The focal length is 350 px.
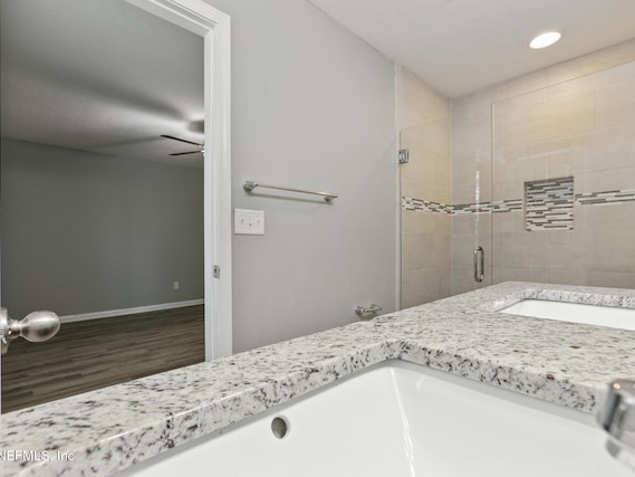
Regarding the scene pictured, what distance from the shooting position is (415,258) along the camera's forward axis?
2714 mm

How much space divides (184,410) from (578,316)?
1381mm

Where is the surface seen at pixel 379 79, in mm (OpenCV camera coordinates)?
(437, -1111, 2482)

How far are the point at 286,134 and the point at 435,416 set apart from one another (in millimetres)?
1567

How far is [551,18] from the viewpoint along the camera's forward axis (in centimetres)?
211

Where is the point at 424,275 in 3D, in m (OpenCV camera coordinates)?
(0.84, 0.29, 2.78)

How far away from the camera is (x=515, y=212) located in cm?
258

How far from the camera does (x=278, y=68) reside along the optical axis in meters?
1.81

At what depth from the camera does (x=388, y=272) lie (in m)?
2.53

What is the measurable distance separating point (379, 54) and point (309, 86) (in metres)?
0.83

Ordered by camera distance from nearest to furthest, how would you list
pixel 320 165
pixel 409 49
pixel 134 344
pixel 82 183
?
pixel 320 165, pixel 409 49, pixel 134 344, pixel 82 183

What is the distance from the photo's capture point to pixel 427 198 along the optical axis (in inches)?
111

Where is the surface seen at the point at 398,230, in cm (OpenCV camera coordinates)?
(60, -6, 262)

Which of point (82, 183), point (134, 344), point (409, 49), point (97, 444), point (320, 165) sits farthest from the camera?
point (82, 183)

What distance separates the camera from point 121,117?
3546mm

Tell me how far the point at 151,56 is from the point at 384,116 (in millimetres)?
1663

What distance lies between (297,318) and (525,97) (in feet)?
7.53

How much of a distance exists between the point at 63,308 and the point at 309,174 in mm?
4414

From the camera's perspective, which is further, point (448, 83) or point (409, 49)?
point (448, 83)

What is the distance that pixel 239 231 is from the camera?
5.32ft

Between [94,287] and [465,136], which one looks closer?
[465,136]

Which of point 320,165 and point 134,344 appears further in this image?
point 134,344

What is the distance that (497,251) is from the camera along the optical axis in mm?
2654
